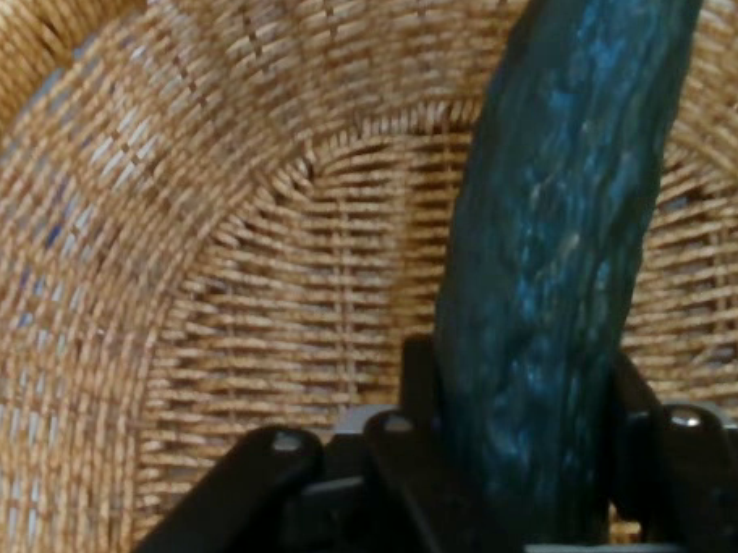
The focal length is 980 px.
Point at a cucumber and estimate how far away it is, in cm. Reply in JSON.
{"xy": [570, 207], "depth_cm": 14.9}
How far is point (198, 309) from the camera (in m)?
0.246
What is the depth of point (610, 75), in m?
0.148
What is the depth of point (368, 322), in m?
0.240
